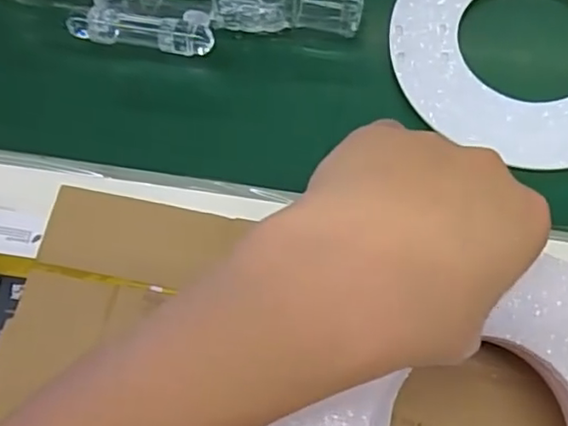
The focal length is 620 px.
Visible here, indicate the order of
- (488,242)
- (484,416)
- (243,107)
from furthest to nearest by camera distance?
(243,107) > (484,416) > (488,242)

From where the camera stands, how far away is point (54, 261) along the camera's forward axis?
16.40 inches

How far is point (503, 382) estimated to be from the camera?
1.128 ft

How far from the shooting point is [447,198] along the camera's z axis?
0.198 metres

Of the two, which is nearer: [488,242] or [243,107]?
[488,242]

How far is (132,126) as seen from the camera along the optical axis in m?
0.483

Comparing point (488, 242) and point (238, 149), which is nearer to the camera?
point (488, 242)

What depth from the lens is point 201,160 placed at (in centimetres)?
48.7

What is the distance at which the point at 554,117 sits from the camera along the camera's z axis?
15.78 inches

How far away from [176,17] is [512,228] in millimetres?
292

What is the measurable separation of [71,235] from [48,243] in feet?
0.052

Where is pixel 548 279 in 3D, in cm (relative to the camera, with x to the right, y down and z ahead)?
(13.0, 3.3, 29.4)

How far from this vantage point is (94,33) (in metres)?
0.425

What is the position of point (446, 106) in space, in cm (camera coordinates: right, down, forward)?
(11.1, -7.3, 41.1)

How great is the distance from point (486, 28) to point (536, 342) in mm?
237

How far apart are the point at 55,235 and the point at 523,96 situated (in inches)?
12.73

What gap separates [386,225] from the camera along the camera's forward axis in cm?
18.7

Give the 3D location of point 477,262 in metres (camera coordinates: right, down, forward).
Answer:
(0.064, 0.016, 0.199)

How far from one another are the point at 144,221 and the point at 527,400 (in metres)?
0.278

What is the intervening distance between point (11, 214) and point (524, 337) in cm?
32.1

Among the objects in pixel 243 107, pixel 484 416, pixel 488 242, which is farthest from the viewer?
pixel 243 107

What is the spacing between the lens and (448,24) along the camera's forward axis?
42.8 centimetres
